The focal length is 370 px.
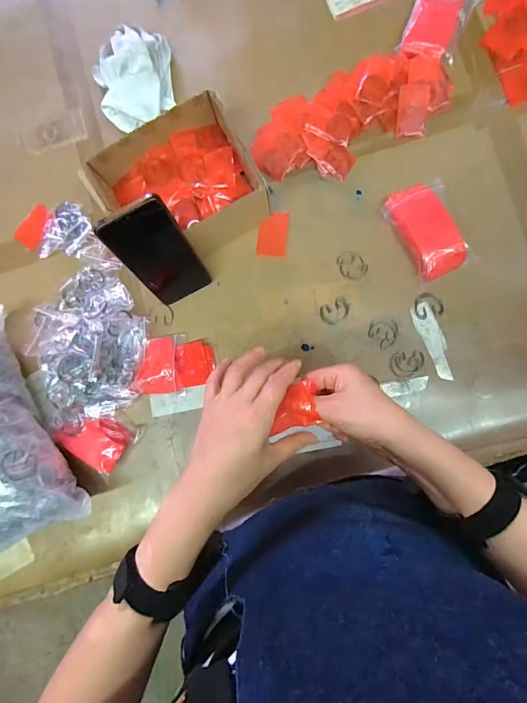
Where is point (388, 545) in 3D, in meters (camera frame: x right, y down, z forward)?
(0.094, 0.147, 0.280)

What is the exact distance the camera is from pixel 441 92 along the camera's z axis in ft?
1.654

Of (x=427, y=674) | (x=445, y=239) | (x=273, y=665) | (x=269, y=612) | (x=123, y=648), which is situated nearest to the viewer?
(x=427, y=674)

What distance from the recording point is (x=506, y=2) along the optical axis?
0.512 meters

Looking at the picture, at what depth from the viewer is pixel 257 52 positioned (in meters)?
0.538

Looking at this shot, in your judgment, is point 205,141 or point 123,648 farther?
point 205,141

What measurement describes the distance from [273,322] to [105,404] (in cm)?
25.5

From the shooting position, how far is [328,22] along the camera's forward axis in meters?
0.531

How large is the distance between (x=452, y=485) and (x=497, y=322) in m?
0.285

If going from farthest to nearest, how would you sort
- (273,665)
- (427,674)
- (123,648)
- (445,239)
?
(445,239), (123,648), (273,665), (427,674)

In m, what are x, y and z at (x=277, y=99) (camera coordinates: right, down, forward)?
(0.020, -0.357, 0.524)

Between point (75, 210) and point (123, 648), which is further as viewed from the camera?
point (75, 210)

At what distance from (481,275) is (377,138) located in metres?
0.235

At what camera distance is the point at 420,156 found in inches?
20.15

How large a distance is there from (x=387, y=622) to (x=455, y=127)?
588 mm

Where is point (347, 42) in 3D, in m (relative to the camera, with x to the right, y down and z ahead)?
(0.118, -0.432, 0.518)

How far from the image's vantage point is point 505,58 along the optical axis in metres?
0.513

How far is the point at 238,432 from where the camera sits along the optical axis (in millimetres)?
322

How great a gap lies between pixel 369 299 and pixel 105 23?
58.2cm

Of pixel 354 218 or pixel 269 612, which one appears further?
pixel 354 218

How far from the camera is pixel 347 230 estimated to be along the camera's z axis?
1.696 feet

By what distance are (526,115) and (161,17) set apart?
1.799ft

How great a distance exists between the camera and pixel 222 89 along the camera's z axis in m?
0.537
